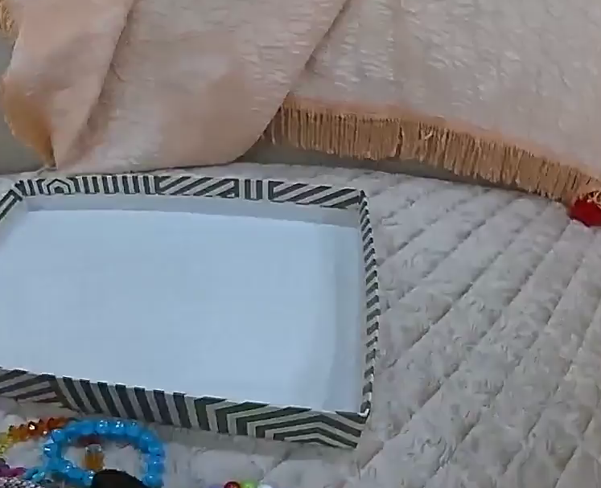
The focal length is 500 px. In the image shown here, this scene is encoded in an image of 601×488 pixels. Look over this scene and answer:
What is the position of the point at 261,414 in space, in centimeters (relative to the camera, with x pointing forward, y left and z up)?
(24.8, 1.9, -8.8)

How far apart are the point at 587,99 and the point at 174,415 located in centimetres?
53.0

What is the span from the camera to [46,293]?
35.1cm

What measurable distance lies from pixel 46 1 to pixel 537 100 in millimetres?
514

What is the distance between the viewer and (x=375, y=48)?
1.492ft

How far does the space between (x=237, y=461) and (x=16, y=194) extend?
0.344 metres

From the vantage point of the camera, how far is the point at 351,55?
0.457 meters

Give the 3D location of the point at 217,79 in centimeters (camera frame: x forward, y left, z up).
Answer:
(46.9, 7.4, 16.4)

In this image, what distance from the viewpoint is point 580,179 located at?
0.533 m

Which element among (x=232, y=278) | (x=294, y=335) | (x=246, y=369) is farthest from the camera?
(x=232, y=278)

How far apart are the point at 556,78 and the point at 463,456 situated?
1.354ft

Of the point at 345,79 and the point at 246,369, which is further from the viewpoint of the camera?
the point at 345,79

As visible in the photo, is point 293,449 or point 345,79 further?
point 345,79

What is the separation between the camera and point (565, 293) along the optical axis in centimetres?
39.8

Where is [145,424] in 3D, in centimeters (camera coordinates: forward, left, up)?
(26.6, 9.0, -10.5)

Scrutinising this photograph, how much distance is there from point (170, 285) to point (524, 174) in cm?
41.3

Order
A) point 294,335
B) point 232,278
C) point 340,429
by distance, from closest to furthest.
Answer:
point 340,429 < point 294,335 < point 232,278

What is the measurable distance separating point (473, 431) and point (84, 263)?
319 mm

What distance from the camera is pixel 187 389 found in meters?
0.288

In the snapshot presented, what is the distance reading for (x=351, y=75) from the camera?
464 mm

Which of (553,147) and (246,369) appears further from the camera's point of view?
(553,147)

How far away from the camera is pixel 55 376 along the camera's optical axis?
245 millimetres

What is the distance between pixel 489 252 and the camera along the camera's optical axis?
0.431 metres
